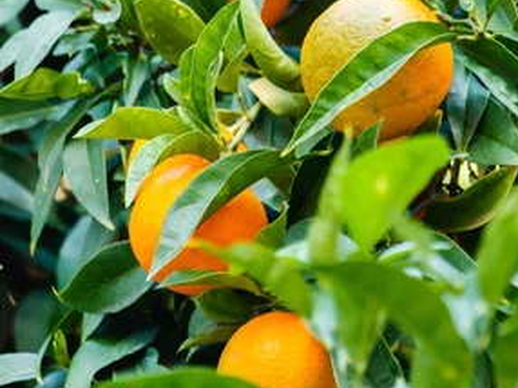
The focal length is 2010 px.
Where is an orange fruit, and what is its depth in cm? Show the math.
Pixel: (354, 38)
Endpoints: (326, 9), (430, 116)
Apparent span = sqrt((430 - 326)^2 + (116 - 9)^2) = 149 px
Physical span ≈ 7.4 cm
Depth = focal length * physical span / apparent span = 2010 * 7.4 / 149 = 99.8 cm
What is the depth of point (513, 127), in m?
1.01
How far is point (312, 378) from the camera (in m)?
0.97
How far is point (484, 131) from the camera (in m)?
1.03
